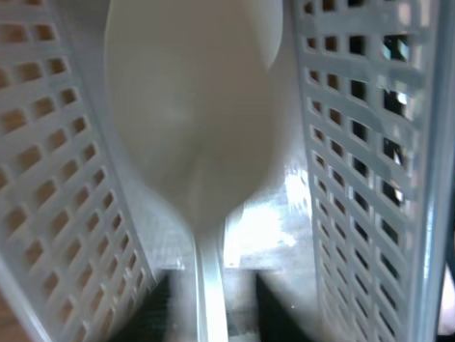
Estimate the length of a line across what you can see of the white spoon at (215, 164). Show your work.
Real size ≈ 6.8 cm
Opposite edges: (144, 178), (271, 154)
Apparent size = √((271 - 144)² + (178 - 154)²) = 129 px
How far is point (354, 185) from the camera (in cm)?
12.5
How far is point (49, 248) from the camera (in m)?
0.106
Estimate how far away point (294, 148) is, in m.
0.162
